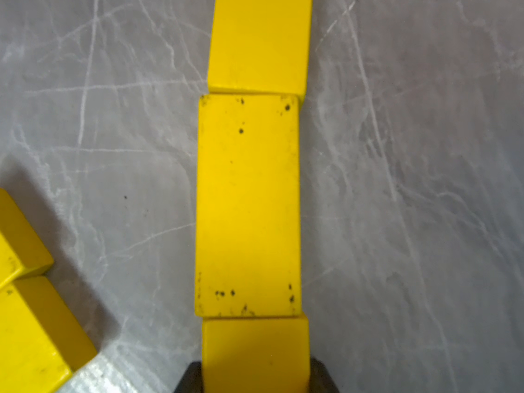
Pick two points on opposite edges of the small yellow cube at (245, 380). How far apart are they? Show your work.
Physical span ≈ 2.9 cm
Endpoints: (203, 381), (309, 380)
Apparent span = √((309 − 203)² + (381 − 380)²) = 106 px
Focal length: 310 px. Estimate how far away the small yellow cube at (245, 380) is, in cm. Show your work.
Distance from the camera = focal length × physical span / apparent span = 310 × 2.9 / 106 = 8.5 cm
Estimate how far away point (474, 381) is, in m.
0.101
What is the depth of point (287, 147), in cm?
9.5
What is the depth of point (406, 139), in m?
0.109
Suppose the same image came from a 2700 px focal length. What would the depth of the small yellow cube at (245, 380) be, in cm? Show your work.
Distance from the camera = focal length × physical span / apparent span = 2700 × 2.9 / 106 = 73.9 cm
